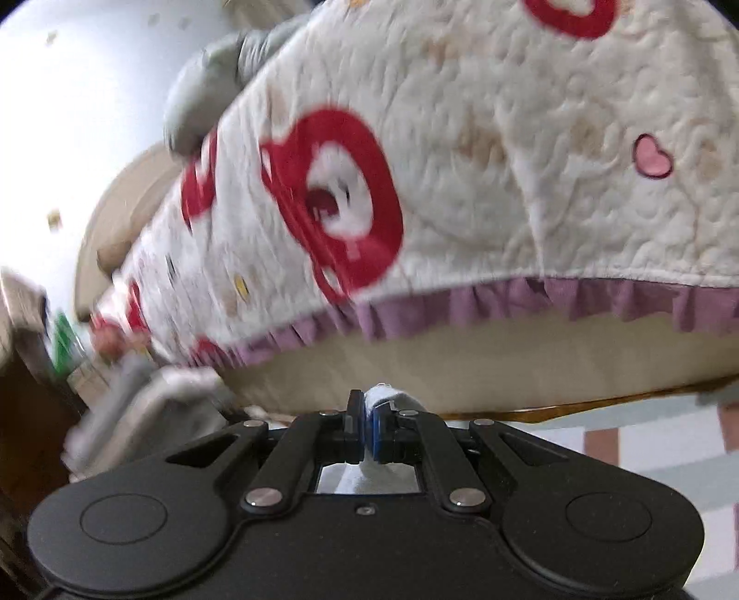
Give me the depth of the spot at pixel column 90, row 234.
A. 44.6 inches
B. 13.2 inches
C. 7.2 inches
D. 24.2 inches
A
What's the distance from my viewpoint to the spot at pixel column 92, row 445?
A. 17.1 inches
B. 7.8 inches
A
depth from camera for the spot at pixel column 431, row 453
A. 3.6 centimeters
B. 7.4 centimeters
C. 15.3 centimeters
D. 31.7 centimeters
B
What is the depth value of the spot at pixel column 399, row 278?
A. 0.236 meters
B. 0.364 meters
B
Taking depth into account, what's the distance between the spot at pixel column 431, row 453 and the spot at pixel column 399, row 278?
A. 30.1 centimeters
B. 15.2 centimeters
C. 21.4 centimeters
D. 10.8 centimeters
A
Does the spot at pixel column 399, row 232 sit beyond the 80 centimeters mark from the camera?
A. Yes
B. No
B
